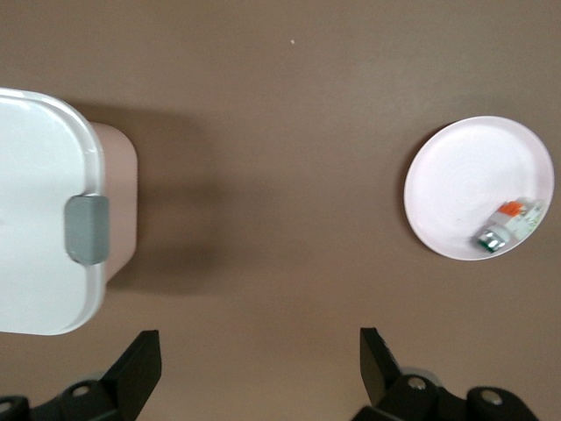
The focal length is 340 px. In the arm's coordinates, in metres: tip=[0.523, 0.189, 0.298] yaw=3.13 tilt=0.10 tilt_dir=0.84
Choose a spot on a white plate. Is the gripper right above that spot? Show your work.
White plate: at (484, 162)
Where the gripper would land: (287, 213)
Error right in the image ≈ 0.256 m
Error up in the image ≈ 0.068 m
Image right, in the arm's axes = (cos(yaw), sin(yaw)) = (cos(3.13), sin(3.13)) = (-1.000, 0.012)
Image up, in the arm's axes = (-sin(yaw), cos(yaw)) = (-0.012, -1.000)
Move = error right · image right + error up · image up = 0.256 · (-1.000, 0.012) + 0.068 · (-0.012, -1.000) = (-0.257, -0.065) m
Goal = tip + move = (0.523, 0.189) + (-0.257, -0.065) = (0.266, 0.124) m
Distance to move = √((-0.257)² + (-0.065)²) = 0.265 m
Lined up (within 0.02 m)? 0.265 ≥ 0.02, so no
